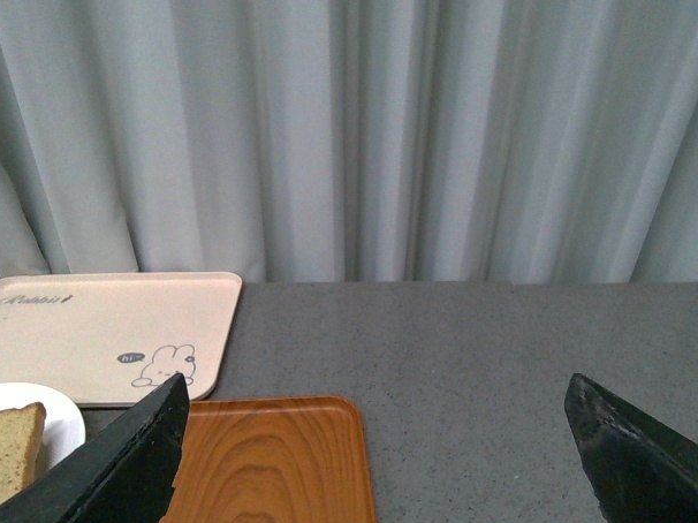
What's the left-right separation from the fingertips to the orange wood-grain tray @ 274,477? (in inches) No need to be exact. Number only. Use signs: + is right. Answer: -2
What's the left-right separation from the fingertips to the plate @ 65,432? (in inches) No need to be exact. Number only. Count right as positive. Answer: -10
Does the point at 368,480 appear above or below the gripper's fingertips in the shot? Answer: below
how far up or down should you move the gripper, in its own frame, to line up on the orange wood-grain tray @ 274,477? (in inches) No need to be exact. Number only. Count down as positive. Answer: 11
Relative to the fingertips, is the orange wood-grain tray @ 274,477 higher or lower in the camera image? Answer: lower
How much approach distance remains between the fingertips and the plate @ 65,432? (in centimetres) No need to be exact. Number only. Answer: 22
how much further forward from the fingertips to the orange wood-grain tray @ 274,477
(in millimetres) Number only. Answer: 187
